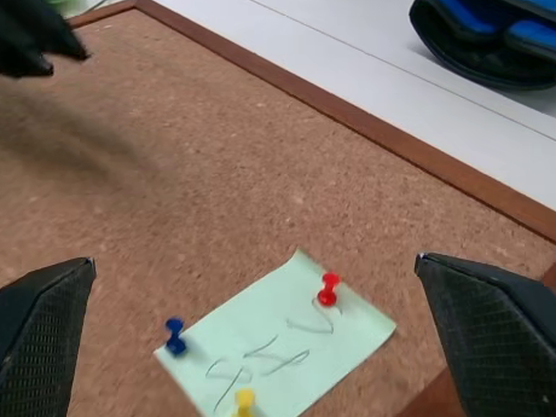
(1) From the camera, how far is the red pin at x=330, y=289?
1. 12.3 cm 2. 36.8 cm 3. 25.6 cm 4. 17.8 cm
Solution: 4.
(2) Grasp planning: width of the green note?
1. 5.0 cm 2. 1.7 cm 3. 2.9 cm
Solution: 1.
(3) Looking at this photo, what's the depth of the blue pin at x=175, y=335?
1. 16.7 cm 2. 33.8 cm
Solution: 1.
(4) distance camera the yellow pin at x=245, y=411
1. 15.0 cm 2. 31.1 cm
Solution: 1.
